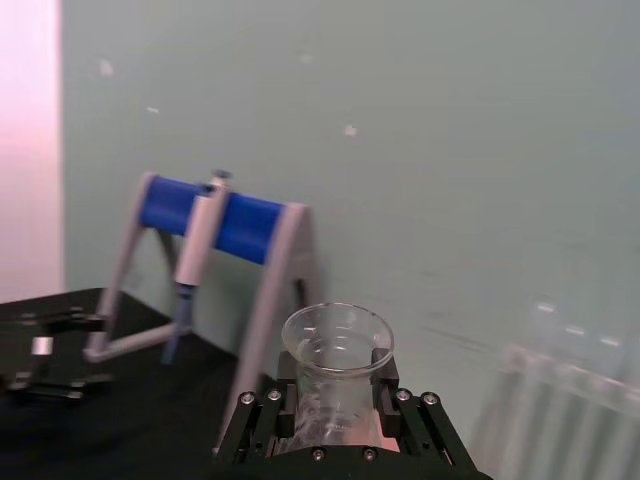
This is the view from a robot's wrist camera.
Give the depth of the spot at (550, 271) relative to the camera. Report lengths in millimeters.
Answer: Somewhere near 353 millimetres.
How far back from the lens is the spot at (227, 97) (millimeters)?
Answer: Close to 591 millimetres.
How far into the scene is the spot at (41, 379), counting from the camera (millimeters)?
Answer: 333 millimetres from the camera.
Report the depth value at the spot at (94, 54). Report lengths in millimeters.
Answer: It's 826 millimetres away.
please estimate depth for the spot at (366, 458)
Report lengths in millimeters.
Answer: 103 millimetres or so.
